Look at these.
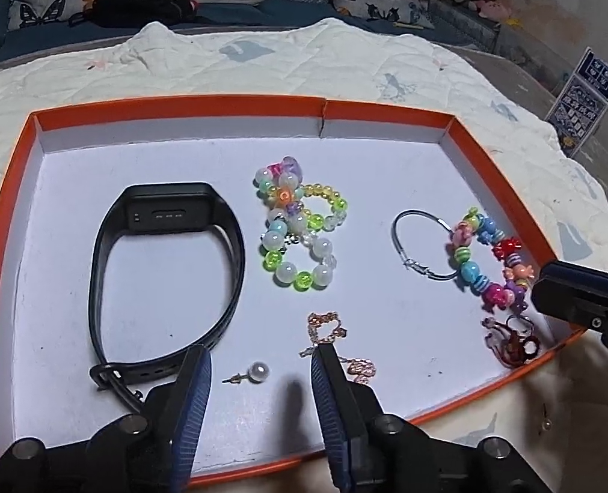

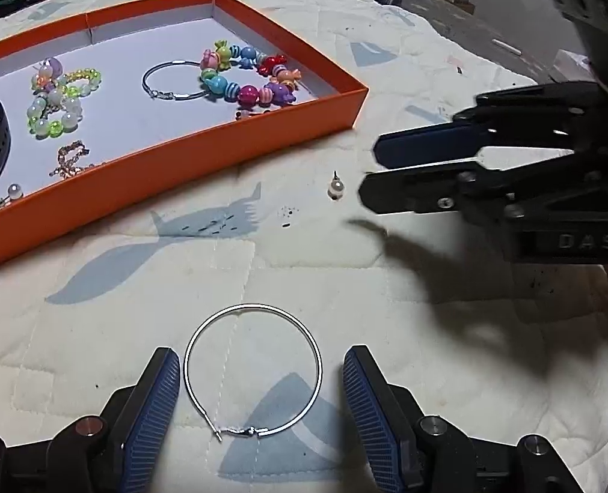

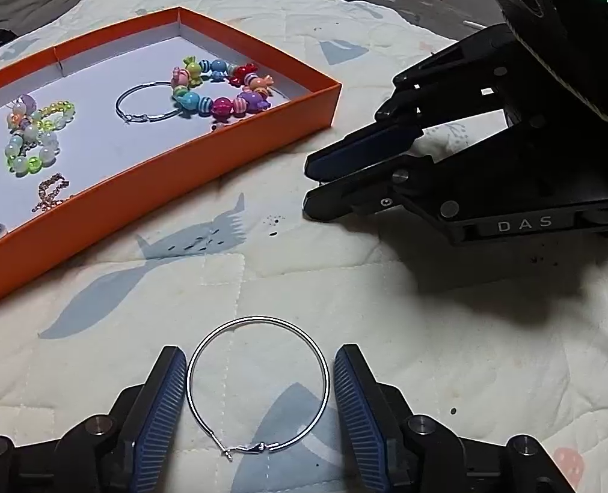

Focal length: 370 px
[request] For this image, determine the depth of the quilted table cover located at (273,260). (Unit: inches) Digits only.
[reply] 6.0
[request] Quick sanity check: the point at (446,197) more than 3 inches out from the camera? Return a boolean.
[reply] true
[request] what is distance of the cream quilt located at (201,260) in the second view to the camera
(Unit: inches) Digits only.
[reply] 5.8
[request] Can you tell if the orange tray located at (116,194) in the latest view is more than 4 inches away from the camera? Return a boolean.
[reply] true
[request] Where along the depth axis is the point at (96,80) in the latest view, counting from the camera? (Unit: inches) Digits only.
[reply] 8.8
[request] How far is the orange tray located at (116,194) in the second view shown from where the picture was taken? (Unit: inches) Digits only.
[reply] 5.5
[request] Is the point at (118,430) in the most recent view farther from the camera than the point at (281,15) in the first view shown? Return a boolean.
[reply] false
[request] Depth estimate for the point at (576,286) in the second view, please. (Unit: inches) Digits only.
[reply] 7.3
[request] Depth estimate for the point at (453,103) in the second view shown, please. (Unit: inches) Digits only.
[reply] 10.4
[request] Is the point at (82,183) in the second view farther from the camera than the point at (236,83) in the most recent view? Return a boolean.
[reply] false
